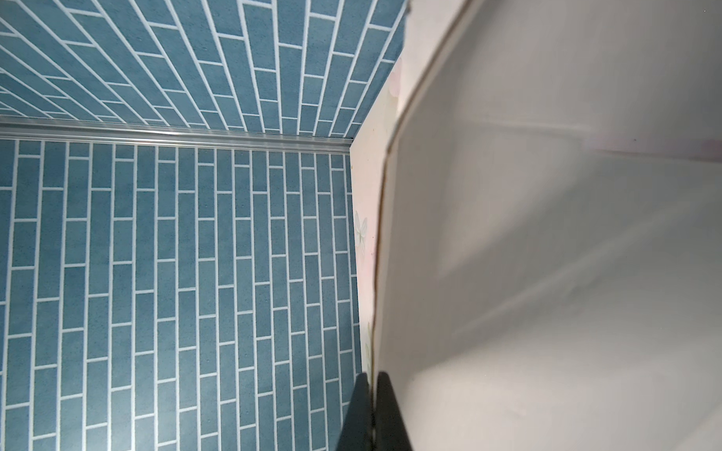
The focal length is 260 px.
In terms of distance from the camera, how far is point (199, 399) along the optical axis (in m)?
0.611

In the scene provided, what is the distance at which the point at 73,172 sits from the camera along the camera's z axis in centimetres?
60.3

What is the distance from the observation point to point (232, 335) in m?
0.644

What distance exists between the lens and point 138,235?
619 millimetres

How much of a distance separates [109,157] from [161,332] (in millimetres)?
388

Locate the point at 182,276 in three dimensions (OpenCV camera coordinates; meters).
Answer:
(-0.417, 0.112, 0.632)

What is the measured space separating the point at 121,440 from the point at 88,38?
705 mm

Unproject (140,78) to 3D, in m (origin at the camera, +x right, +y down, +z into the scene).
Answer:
(-0.377, -0.235, 0.476)

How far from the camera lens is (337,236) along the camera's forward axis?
741 mm

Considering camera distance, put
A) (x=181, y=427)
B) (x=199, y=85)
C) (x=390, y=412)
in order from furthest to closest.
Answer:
(x=181, y=427), (x=199, y=85), (x=390, y=412)

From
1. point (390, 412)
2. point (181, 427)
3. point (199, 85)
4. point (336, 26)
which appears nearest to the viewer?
point (390, 412)

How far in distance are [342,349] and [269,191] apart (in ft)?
1.446

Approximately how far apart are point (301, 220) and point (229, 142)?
0.830 ft

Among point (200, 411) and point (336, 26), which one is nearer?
point (336, 26)

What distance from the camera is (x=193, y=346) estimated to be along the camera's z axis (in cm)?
62.1

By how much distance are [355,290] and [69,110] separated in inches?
27.85

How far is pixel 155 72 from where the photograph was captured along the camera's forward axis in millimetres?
463

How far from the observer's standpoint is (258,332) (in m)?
0.660

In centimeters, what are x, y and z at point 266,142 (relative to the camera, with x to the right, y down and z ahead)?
(-24.3, -19.9, 70.1)

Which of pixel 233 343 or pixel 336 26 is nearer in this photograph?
pixel 336 26

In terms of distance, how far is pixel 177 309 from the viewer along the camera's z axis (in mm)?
621

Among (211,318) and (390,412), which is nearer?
(390,412)

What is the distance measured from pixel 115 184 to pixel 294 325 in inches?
19.99
